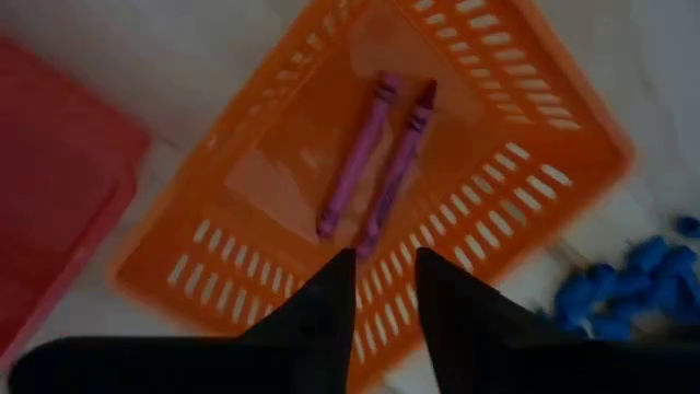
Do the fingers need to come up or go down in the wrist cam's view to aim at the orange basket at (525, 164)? up
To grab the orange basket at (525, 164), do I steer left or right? right
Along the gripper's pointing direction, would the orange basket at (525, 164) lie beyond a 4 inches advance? no
